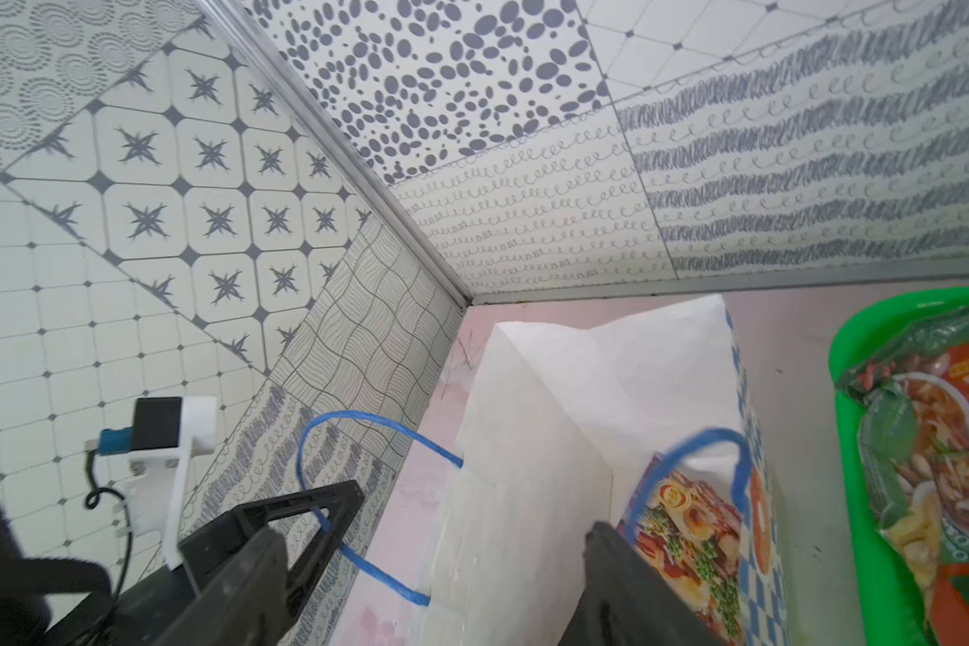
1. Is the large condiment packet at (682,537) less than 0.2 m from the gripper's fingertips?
No
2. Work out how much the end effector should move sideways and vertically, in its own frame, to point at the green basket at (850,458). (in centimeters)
Right 29.7 cm, down 13.6 cm
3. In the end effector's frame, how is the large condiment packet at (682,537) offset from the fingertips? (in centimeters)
Right 17.7 cm, down 18.2 cm, forward 13.7 cm
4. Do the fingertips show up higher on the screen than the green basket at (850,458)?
No
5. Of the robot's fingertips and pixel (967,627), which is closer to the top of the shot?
The robot's fingertips
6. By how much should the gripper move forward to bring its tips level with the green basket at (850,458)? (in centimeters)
16.2 cm
